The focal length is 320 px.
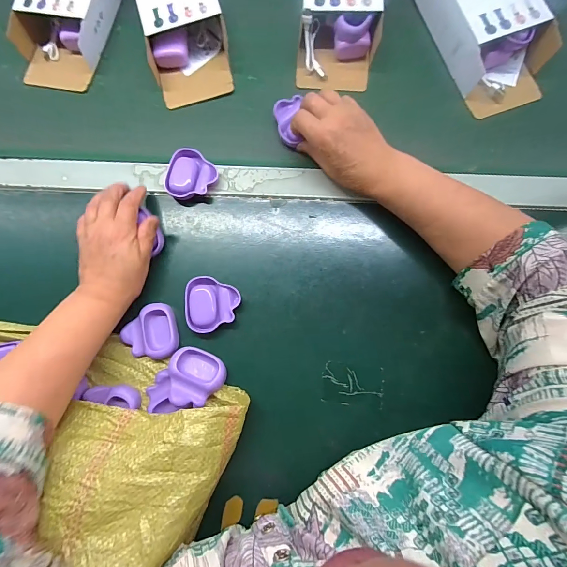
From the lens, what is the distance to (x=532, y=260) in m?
0.29

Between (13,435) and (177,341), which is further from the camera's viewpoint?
(177,341)

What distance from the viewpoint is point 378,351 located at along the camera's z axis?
0.37 m

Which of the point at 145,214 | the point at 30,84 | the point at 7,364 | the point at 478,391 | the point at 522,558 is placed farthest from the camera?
the point at 30,84

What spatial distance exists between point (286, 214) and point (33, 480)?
0.35 metres

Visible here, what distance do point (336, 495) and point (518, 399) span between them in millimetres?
159

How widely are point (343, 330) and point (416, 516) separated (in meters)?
0.19

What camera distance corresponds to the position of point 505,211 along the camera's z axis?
0.32m

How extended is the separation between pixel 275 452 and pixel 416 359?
18.8cm

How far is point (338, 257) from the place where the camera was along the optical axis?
383 millimetres

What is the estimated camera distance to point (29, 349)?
0.961ft

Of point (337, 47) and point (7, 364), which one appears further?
point (337, 47)

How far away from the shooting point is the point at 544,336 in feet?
0.85

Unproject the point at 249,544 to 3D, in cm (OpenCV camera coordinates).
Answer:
(-2.8, 21.7, 26.7)

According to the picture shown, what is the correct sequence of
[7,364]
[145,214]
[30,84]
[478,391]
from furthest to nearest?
[30,84] > [145,214] > [478,391] > [7,364]

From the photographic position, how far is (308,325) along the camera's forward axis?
373 millimetres

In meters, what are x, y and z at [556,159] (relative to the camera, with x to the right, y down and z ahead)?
(0.333, -0.151, 0.391)

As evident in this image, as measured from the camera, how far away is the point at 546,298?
0.28m

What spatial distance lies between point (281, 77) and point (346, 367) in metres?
0.38

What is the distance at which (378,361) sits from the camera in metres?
0.36

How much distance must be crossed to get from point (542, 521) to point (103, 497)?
12.24 inches

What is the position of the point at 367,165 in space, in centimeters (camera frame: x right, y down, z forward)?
(9.2, -12.8, 34.8)

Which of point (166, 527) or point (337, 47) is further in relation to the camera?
point (337, 47)
